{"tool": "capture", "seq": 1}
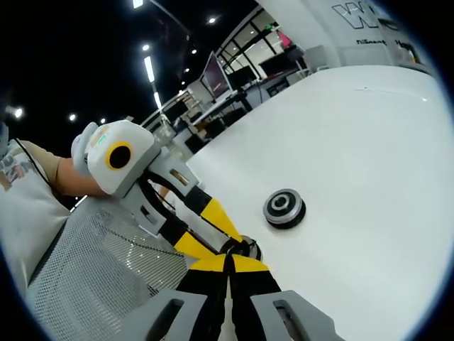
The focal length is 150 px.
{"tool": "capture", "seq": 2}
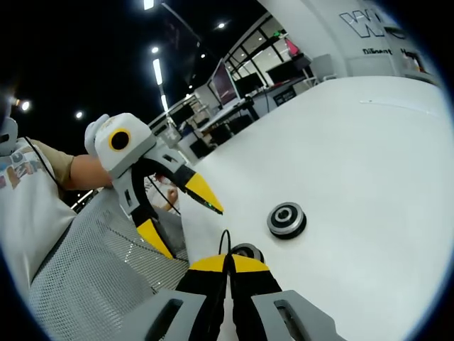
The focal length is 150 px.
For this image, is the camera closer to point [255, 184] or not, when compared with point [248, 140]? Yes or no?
Yes.
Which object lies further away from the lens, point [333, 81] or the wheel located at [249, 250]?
Point [333, 81].
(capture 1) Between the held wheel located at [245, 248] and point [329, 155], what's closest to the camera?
The held wheel located at [245, 248].
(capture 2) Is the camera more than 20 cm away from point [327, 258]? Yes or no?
No.
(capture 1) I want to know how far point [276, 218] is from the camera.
13.6 cm.
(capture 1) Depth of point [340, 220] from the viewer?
10.8 cm.
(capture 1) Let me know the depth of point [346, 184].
12.8 cm.
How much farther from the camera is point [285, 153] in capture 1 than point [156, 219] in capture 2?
9.0 cm.
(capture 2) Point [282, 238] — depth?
14.7 cm.
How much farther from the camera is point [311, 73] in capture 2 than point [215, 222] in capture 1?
145.1 cm.
